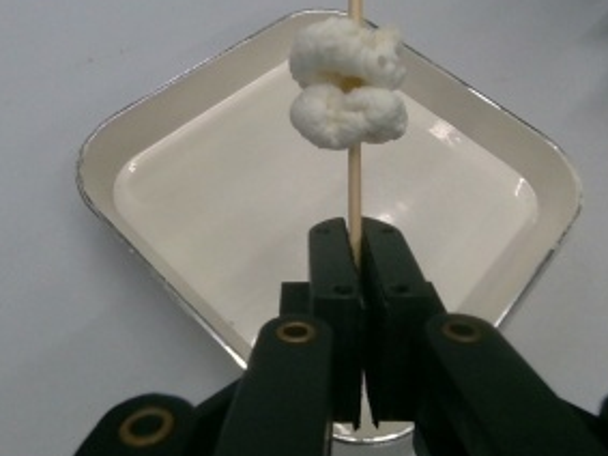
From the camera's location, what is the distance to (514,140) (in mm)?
199

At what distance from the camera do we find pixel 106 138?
0.172m

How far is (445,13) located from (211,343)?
0.223m

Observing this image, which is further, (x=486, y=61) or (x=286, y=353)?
(x=486, y=61)

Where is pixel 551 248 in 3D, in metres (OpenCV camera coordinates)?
(0.087, 0.007, 0.163)

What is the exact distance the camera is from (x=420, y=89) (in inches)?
8.48

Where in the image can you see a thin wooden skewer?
(355, 177)

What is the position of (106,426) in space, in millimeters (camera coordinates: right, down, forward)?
(-24, 24, 56)

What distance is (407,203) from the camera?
0.617ft

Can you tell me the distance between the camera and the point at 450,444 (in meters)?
0.065

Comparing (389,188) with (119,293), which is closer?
(119,293)

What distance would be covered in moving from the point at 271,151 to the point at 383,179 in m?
0.048

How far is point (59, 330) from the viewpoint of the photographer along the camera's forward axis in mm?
150

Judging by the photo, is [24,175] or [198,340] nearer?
[198,340]

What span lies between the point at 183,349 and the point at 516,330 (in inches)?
4.60

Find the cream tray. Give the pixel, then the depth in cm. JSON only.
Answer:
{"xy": [97, 198], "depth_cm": 16.2}

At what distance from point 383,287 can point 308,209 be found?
10.7 cm

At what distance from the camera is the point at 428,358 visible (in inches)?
2.66

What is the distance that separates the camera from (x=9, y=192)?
174 millimetres
